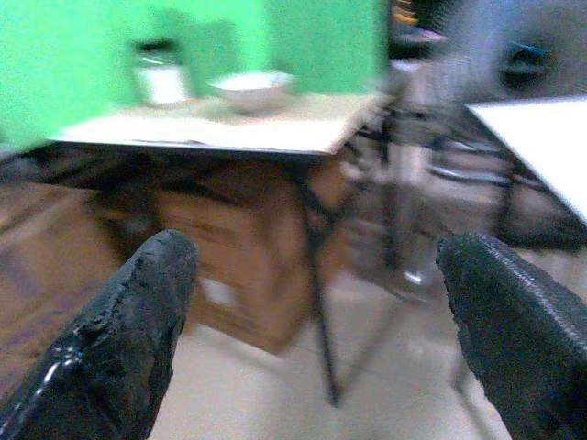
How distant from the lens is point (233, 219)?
841 mm

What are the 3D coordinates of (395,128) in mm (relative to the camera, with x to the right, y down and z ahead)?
(280, -242, 1034)

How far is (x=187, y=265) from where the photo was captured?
0.092 meters

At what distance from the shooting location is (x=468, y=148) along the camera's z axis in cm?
105.0

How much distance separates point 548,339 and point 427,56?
1012mm

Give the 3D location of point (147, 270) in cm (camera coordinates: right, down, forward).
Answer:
(-3.0, 1.1, 7.6)

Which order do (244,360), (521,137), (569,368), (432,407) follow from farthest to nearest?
(244,360) > (432,407) > (521,137) > (569,368)

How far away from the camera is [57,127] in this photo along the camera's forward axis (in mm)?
838

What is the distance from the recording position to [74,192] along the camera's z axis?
0.973 m

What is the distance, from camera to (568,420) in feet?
0.201

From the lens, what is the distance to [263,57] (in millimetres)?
834

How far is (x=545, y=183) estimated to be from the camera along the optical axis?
0.374 meters

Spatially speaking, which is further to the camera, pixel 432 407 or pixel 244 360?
pixel 244 360

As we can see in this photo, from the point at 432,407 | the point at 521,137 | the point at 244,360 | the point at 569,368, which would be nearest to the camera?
the point at 569,368

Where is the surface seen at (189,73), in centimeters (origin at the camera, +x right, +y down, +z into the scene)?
(-27.1, -36.4, 95.0)

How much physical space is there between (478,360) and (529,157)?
1.394 ft

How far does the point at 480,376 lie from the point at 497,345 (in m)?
0.012

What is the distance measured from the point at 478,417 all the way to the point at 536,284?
90.9cm

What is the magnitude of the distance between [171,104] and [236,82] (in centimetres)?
23.4

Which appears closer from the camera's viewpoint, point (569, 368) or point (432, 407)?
point (569, 368)

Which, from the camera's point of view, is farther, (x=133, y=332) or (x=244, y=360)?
(x=244, y=360)

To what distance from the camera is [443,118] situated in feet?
3.402

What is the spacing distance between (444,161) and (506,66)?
27.4cm
